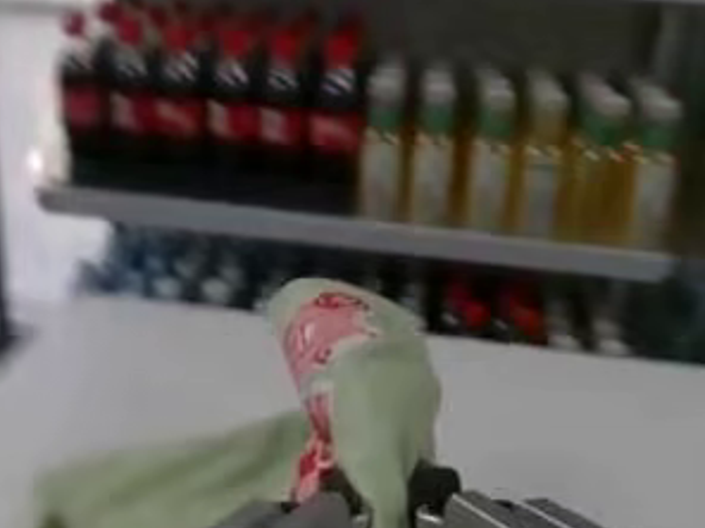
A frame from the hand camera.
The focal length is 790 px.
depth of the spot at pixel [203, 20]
115.5 centimeters.

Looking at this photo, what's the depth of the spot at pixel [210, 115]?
107.6 centimeters.

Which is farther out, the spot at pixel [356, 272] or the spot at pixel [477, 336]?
The spot at pixel [356, 272].

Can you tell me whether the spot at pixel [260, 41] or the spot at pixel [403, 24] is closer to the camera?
The spot at pixel [260, 41].

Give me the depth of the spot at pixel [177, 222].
110.8 centimeters.

